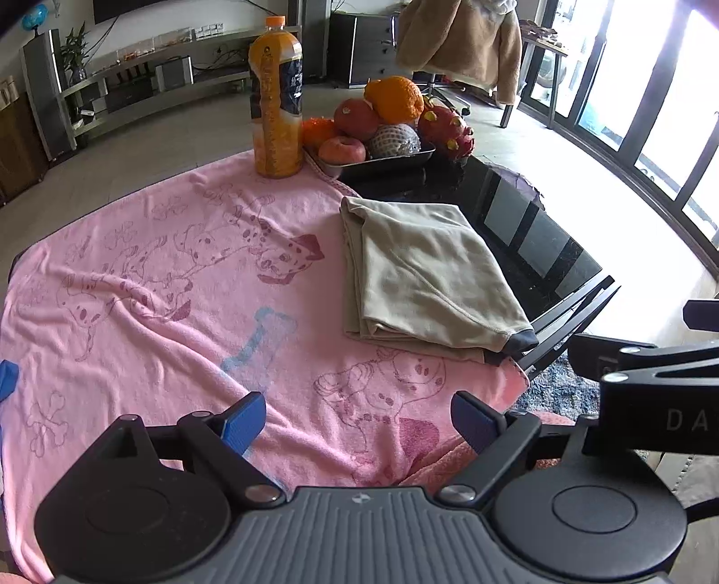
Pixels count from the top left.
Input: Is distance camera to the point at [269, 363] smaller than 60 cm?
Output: Yes
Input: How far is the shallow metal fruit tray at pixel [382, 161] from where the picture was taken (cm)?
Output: Roughly 56.1 cm.
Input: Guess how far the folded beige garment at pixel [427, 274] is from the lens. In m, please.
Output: 0.405 m, roughly.
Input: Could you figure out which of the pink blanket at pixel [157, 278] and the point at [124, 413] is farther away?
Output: The pink blanket at pixel [157, 278] is deeper.
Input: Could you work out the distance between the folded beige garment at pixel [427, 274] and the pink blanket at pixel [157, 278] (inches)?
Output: Around 14.5 in, point to point.
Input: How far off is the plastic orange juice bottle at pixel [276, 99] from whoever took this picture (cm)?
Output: Estimated at 43.6 cm.
